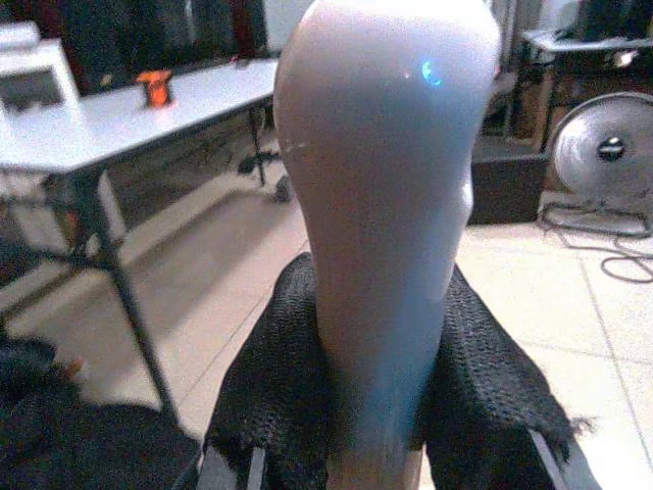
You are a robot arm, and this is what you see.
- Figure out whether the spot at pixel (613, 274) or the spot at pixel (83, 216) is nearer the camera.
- The spot at pixel (83, 216)
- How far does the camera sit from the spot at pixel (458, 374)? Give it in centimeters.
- About 6.0 cm
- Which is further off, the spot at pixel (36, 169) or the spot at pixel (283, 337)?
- The spot at pixel (36, 169)
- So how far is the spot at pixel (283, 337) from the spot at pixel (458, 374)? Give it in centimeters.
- About 2.6 cm
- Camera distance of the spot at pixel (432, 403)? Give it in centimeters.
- About 6.6 cm
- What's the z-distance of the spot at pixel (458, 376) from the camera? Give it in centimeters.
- About 6.0 cm
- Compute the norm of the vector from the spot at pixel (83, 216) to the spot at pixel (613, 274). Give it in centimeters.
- About 151.1 cm
